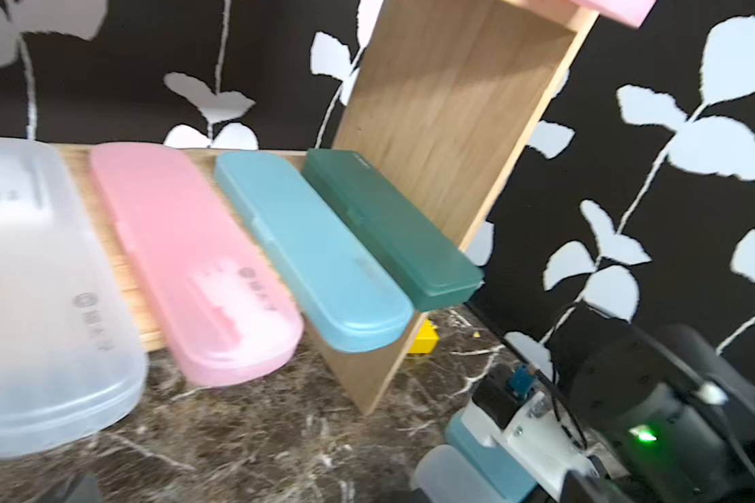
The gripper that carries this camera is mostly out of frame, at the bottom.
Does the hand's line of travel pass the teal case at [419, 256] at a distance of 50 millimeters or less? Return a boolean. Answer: false
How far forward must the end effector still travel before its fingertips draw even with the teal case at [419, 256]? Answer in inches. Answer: Around 10.3 inches to go.
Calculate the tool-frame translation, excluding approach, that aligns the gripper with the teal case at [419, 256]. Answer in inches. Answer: Move 2.6 inches to the right and 3.6 inches down.
